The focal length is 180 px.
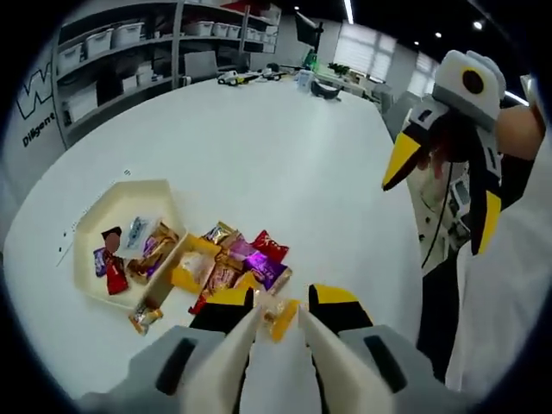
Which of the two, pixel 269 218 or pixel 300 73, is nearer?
pixel 269 218

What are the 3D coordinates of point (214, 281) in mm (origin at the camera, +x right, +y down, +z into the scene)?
(-72, 83, 179)

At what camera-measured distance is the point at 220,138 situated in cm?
40.2

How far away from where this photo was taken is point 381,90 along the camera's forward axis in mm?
3379

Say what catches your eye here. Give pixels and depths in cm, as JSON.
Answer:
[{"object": "candy", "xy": [278, 316], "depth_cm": 16.9}]

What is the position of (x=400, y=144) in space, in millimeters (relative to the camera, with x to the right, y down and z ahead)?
(92, -47, 110)

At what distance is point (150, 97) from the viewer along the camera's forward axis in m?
1.661

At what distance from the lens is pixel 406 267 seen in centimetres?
23.4

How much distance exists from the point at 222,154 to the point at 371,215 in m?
0.315

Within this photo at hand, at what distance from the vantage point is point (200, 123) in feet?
1.485

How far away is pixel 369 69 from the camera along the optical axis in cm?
346.8

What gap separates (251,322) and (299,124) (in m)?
0.552

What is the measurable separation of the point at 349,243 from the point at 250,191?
17.7 centimetres

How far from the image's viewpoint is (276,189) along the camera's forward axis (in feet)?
1.012

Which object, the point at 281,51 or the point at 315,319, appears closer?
the point at 315,319

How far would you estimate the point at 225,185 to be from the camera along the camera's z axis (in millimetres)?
297

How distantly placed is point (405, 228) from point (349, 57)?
546.3 centimetres
